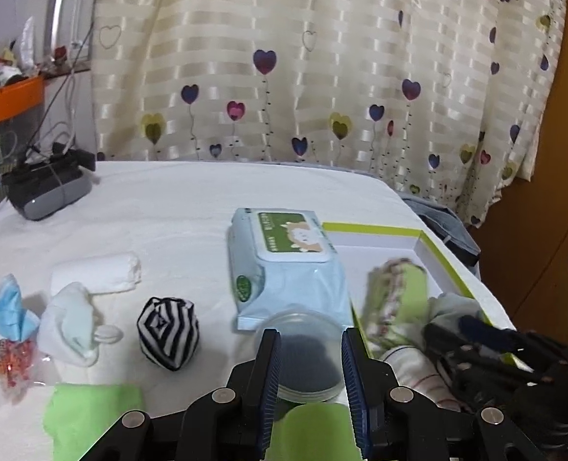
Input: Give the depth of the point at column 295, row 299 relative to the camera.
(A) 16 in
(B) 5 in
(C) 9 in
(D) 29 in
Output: C
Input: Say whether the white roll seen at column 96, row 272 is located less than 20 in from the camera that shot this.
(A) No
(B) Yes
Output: B
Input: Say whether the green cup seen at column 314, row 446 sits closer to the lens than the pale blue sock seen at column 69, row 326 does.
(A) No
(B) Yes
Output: B
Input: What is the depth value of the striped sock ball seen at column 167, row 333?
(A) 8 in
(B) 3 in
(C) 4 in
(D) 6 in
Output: A
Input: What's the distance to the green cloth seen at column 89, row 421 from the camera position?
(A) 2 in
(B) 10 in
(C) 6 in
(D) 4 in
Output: C
